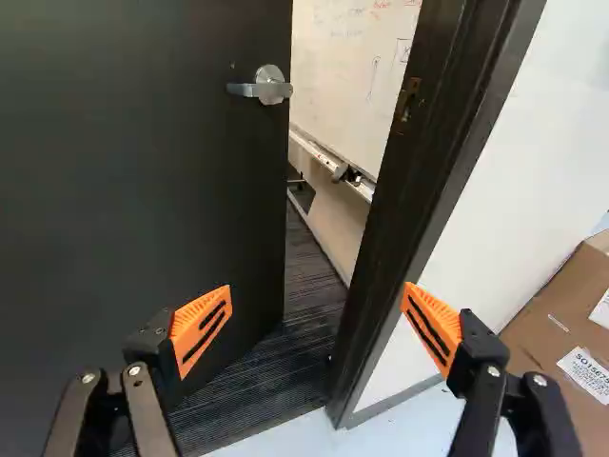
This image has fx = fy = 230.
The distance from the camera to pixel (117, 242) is 17.0 in.
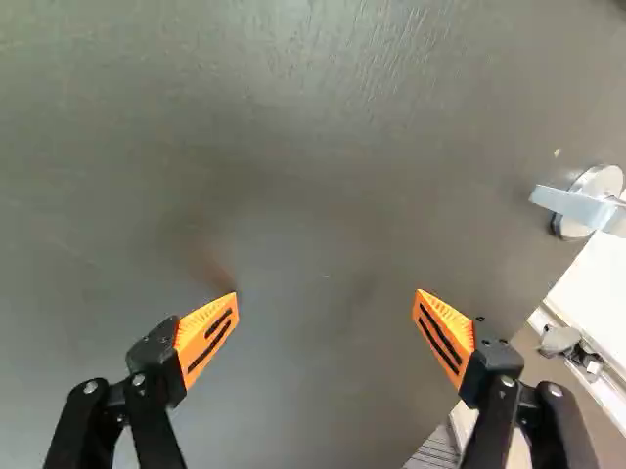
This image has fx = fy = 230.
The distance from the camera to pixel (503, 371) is 4.3 in.
